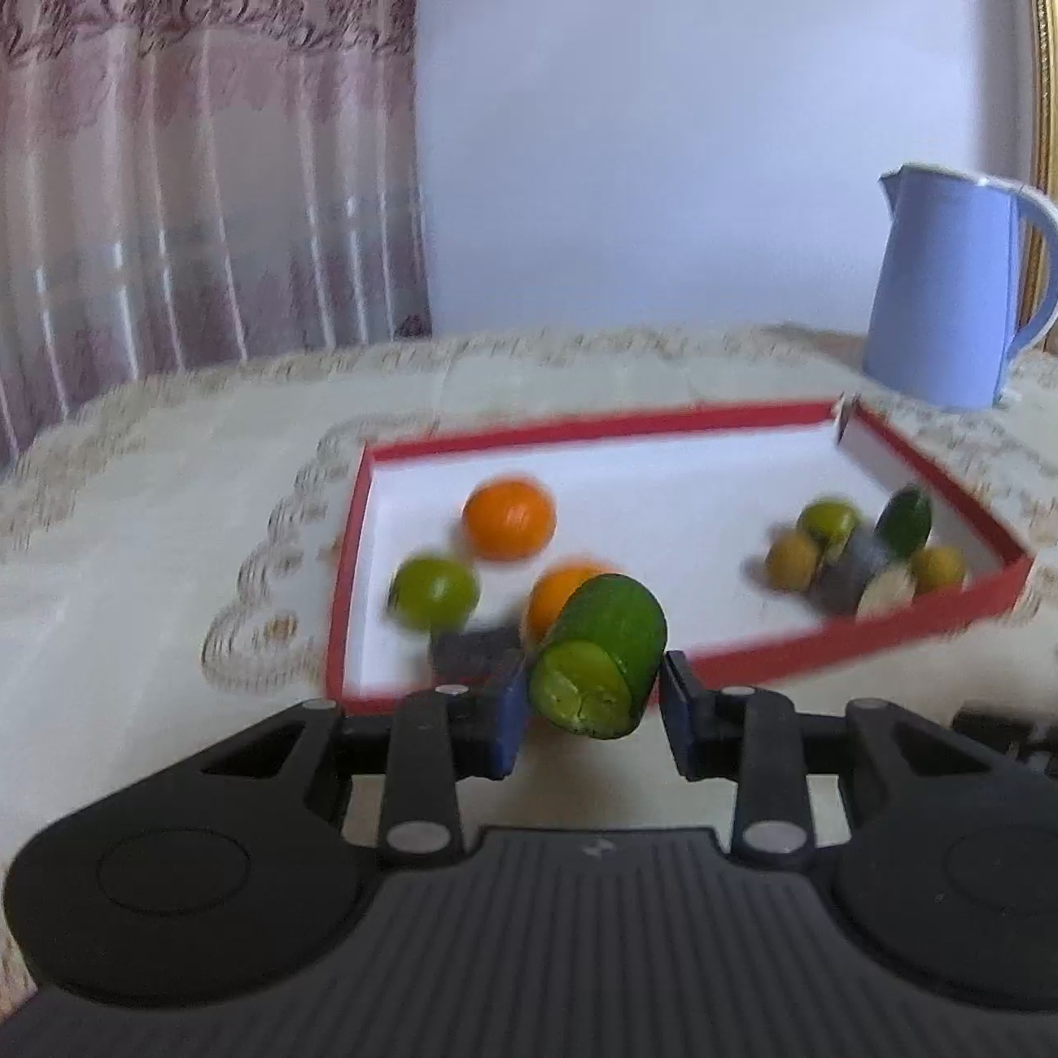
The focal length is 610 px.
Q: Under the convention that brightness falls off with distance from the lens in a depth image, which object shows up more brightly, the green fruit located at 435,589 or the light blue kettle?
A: The green fruit.
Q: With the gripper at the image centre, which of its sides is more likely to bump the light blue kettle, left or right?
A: Right.
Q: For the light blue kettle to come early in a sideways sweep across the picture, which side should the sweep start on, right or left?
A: Right.
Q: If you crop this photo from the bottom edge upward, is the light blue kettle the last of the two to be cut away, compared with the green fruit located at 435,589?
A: Yes.
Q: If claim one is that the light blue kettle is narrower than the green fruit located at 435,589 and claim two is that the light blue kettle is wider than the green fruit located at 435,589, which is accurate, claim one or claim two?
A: Claim two.
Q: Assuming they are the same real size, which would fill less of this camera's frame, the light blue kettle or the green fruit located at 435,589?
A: The light blue kettle.
